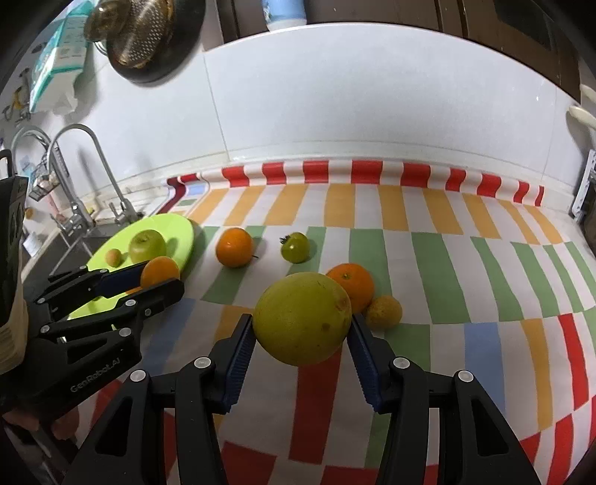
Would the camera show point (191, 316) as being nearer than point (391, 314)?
No

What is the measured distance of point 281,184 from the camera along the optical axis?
0.352 meters

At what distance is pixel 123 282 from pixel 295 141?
29.7cm

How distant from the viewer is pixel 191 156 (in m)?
0.366

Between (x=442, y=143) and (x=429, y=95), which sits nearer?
(x=429, y=95)

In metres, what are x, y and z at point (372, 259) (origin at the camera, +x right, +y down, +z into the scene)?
(0.069, 0.003, 0.214)

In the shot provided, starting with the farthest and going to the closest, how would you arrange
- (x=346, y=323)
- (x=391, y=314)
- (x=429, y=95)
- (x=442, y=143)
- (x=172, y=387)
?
(x=442, y=143)
(x=429, y=95)
(x=391, y=314)
(x=346, y=323)
(x=172, y=387)

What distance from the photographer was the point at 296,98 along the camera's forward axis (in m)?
0.270

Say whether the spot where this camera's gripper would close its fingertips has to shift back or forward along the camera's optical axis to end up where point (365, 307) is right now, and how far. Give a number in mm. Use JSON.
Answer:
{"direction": "forward", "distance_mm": 32}

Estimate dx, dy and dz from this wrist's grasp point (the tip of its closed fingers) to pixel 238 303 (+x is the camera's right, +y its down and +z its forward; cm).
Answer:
(-5.6, 0.5, 6.7)

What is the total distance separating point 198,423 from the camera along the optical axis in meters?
0.046

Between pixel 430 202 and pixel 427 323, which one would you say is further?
pixel 430 202

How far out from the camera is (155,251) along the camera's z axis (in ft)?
0.716

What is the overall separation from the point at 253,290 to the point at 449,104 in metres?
0.353

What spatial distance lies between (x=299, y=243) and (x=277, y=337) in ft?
0.417

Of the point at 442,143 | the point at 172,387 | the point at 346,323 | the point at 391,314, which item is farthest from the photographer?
the point at 442,143

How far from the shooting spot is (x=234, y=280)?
0.217 m

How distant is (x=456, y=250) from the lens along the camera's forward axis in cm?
20.6

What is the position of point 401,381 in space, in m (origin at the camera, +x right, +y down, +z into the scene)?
(0.034, 0.043, 0.065)

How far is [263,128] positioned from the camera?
1.025ft

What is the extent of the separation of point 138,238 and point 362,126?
0.327 meters

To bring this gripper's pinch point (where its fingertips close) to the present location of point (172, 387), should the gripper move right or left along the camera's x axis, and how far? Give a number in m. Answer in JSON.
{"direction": "left", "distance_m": 0.045}

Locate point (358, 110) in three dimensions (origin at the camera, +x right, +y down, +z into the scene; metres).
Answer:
(0.080, -0.204, 0.267)

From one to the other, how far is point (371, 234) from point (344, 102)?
19.1cm

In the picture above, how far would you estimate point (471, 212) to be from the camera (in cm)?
24.9

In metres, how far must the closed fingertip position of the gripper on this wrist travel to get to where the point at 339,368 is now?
0.051

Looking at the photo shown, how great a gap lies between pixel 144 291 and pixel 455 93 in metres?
0.410
